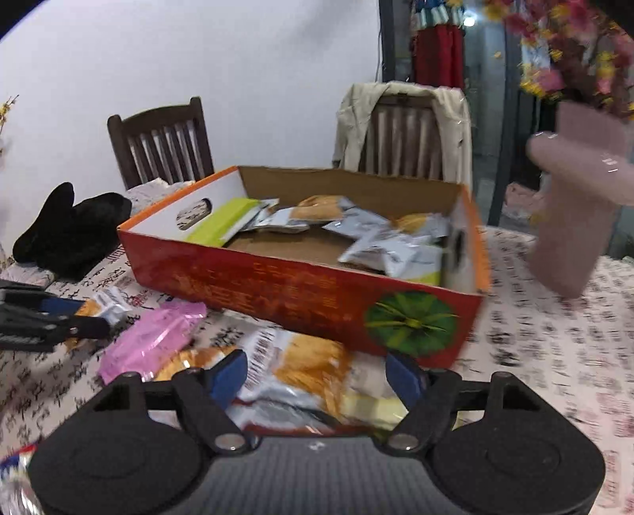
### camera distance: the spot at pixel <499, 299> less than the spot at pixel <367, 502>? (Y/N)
N

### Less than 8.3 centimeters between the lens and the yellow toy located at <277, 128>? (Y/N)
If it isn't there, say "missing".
missing

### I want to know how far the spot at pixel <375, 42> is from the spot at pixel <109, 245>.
159.7 centimeters

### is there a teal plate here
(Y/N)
N

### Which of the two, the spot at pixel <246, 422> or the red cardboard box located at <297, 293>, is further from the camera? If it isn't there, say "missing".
The red cardboard box located at <297, 293>

